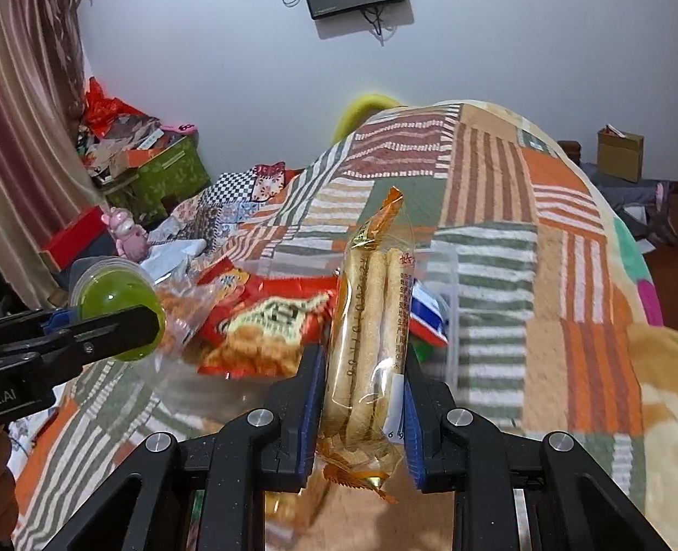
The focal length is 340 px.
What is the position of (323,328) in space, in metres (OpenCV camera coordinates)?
(-0.010, 0.034, 0.214)

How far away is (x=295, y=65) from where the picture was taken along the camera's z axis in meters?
1.317

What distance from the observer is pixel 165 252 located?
90.8 centimetres

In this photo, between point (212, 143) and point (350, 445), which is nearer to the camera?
point (350, 445)

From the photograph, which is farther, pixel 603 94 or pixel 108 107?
pixel 108 107

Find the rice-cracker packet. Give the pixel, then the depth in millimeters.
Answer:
(370,341), 102 millimeters

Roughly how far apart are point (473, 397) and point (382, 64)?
1.420 meters

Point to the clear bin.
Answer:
(451, 299)

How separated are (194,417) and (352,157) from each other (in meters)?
0.482

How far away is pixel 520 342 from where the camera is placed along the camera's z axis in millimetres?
249

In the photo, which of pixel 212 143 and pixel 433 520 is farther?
pixel 212 143

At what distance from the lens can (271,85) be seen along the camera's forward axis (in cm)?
140.6

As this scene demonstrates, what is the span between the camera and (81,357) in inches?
4.08

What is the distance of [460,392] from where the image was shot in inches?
9.06

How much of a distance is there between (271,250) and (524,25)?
1385 mm

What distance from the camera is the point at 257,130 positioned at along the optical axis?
1.580 meters

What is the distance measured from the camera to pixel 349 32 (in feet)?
3.824

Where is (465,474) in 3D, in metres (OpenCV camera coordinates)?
(0.027, 0.044, 0.061)

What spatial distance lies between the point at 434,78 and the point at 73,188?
1.852 meters
